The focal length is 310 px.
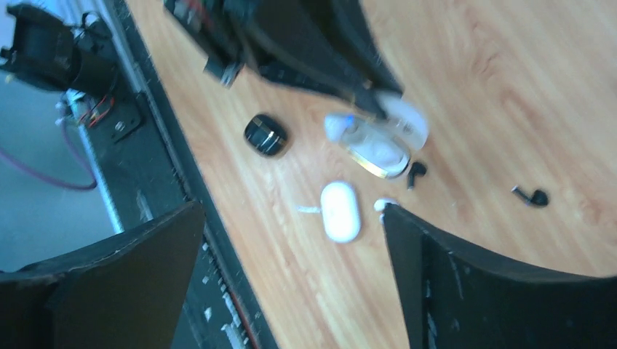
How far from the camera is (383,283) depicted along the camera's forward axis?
1.133ft

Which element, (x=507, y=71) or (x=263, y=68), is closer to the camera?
(x=263, y=68)

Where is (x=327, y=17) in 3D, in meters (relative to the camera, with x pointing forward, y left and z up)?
(0.139, -0.010, 0.070)

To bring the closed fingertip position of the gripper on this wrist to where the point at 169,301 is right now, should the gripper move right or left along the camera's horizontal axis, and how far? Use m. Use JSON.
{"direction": "left", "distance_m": 0.042}

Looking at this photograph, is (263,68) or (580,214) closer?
(263,68)

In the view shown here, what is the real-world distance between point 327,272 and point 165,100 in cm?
33.4

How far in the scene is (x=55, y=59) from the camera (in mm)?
372

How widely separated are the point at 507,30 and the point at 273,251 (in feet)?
1.176

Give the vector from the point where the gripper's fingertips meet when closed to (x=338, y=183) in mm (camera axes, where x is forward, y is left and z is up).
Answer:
(203, -43, 6)

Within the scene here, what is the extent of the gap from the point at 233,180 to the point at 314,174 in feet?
0.362

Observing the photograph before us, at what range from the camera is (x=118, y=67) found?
0.474 metres

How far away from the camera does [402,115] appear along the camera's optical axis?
17.3 cm

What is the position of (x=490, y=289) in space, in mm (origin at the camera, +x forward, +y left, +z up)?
(61, -37, -23)

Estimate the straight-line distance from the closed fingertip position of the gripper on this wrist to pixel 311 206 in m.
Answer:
0.229

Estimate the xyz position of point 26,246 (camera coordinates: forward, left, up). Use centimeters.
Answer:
(51.6, 46.5, -12.4)

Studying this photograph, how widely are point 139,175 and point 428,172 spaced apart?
395 mm

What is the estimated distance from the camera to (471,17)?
0.337 m

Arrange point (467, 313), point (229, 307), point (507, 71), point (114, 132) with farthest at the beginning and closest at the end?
point (114, 132)
point (229, 307)
point (507, 71)
point (467, 313)

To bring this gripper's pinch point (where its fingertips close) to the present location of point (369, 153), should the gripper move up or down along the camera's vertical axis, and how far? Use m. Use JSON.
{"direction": "up", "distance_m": 0.029}

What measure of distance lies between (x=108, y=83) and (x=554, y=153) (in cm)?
57.2

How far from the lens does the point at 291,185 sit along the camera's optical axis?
0.386 metres

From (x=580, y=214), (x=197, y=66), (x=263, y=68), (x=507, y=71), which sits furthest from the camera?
(x=197, y=66)

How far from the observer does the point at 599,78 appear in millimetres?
300

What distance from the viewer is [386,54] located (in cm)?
36.2

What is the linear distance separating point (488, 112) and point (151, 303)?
0.348m

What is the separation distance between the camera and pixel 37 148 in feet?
1.723

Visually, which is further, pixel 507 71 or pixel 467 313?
pixel 507 71
